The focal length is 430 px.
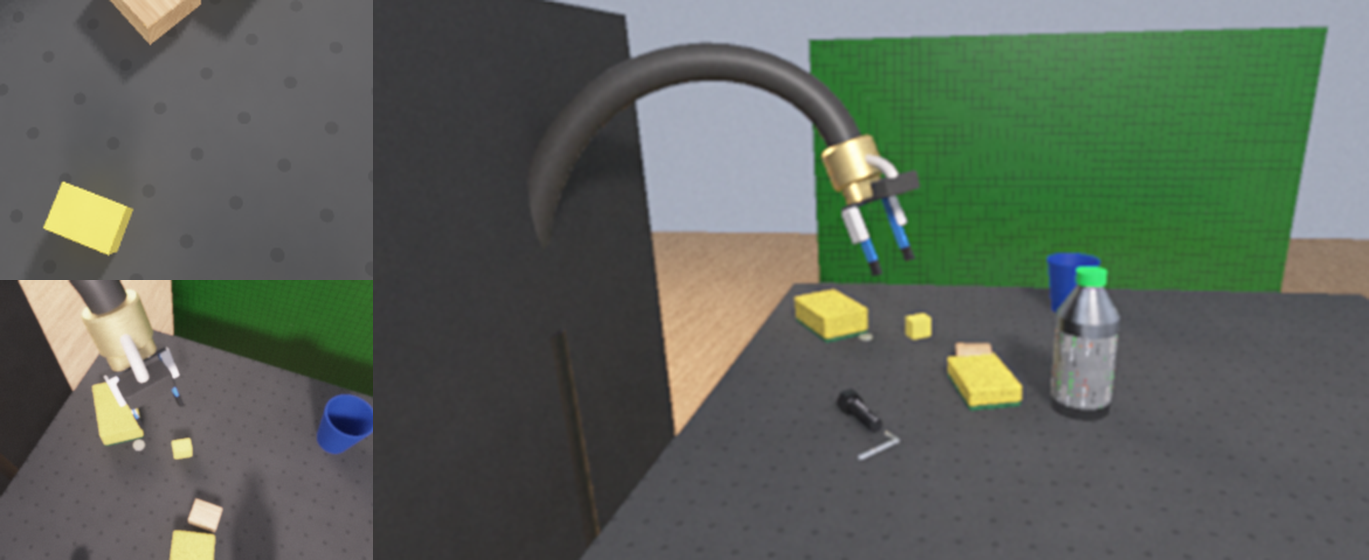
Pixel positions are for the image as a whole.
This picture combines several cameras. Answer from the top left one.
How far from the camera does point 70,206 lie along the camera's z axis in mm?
178

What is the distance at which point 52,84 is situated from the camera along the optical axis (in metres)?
0.217

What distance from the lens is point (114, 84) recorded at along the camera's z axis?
0.713 feet

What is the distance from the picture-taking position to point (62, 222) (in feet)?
0.581

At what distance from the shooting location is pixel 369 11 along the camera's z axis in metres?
0.227

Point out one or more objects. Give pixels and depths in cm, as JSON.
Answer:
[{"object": "block", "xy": [89, 219], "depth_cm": 17.8}]
